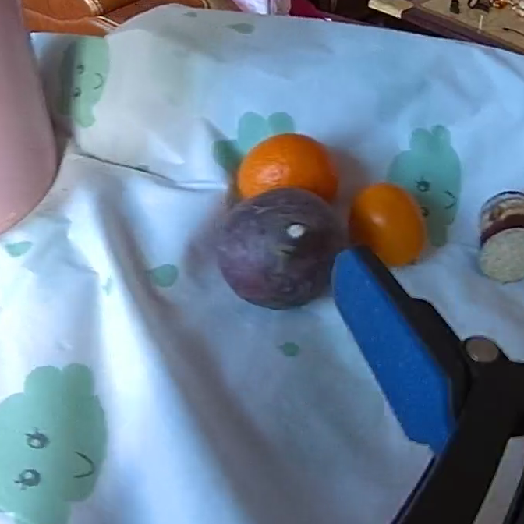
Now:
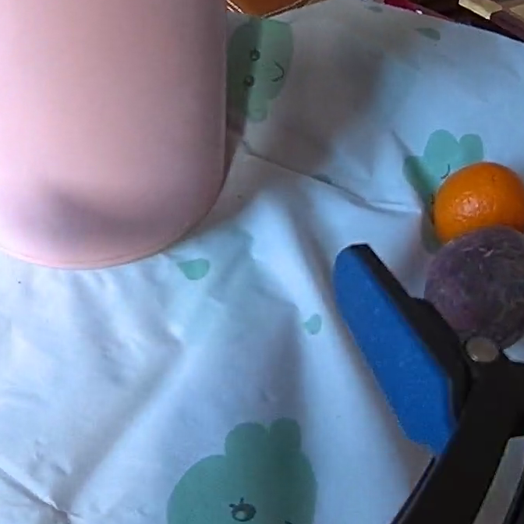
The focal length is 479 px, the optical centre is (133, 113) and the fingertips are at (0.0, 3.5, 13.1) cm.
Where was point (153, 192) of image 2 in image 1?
out of view
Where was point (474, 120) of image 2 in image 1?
[282, 98]
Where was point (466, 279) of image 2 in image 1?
[241, 234]
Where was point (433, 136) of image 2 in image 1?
[242, 118]
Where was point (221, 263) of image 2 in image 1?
[40, 243]
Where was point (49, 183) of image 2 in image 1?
out of view
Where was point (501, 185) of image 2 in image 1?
[292, 151]
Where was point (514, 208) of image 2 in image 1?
[310, 171]
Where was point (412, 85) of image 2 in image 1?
[219, 75]
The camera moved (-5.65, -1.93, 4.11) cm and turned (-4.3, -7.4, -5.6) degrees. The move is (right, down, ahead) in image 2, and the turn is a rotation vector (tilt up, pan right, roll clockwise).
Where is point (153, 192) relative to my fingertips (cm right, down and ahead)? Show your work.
In image 1: out of view, so can't triangulate
Depth by eye ≈ 18.4 cm
Right of the camera = (x − centre x) × depth / focal length = (153 − 133) × 18.4 / 479 = 0.8 cm
Down from the camera = (y − centre y) × depth / focal length = (192 − 113) × 18.4 / 479 = 3.0 cm
Offset = (right, down, depth) − fingertips = (0.8, 3.0, 18.4) − (0.0, 3.5, 13.1) = (0.8, -0.5, 5.3) cm
Between the fingers? no
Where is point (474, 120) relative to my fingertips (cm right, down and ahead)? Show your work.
In image 1: (282, 98)
Lens distortion: too large to triangulate
Depth by eye ≈ 19.2 cm
Right of the camera ≈ 16.9 cm
Down from the camera ≈ 0.4 cm
Offset = (right, down, depth) − fingertips = (16.9, 0.4, 19.2) − (0.0, 3.5, 13.1) = (16.9, -3.1, 6.1) cm
Between the fingers? no
